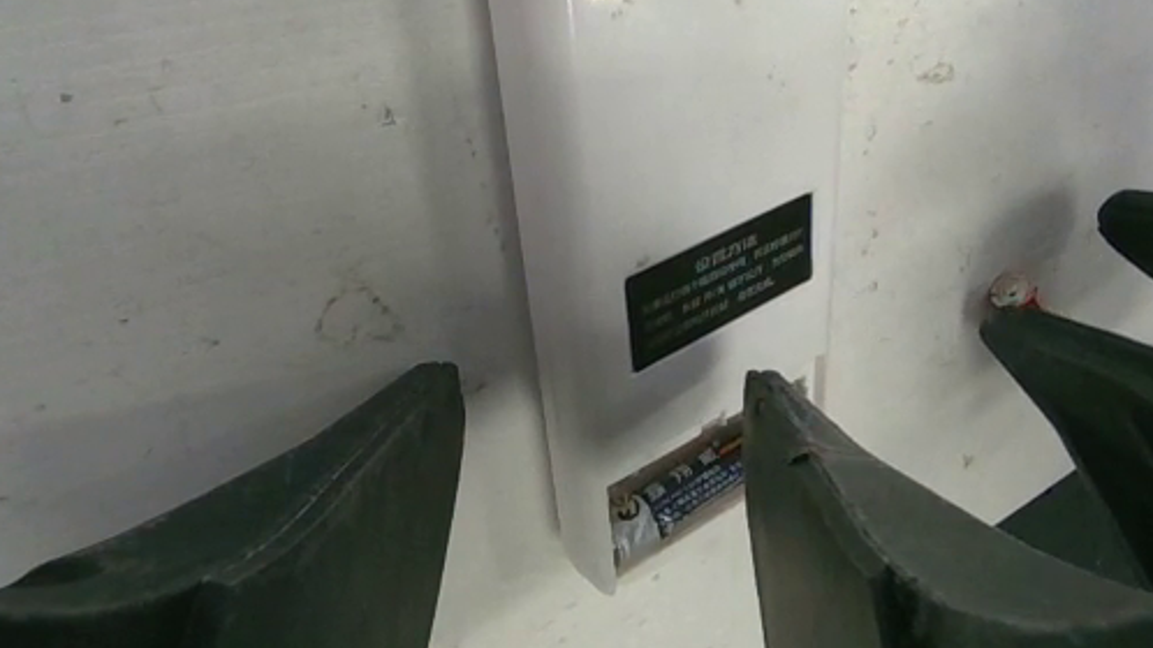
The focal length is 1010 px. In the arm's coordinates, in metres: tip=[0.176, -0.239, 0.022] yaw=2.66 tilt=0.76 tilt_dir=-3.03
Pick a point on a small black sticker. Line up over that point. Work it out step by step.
Small black sticker: pixel (695, 292)
Spot straight below the gripper: (596, 385)
Gap right in the image ≈ 0.017 m
Gap up in the image ≈ 0.011 m
Image right, in the arm's axes = (cos(yaw), sin(yaw)) = (cos(2.66), sin(2.66)) = (-0.886, 0.463)
Image up, in the arm's axes = (-sin(yaw), cos(yaw)) = (-0.463, -0.886)
Move = gap right · image right + gap up · image up = 0.017 · (-0.886, 0.463) + 0.011 · (-0.463, -0.886) = (-0.020, -0.002) m
New position = tip + move = (0.176, -0.239) + (-0.020, -0.002) = (0.156, -0.241) m
Length of the move = √((-0.020)² + (-0.002)²) = 0.02010 m
Lined up before moving (within 0.02 m)? 0.02010 ≥ 0.02, so no
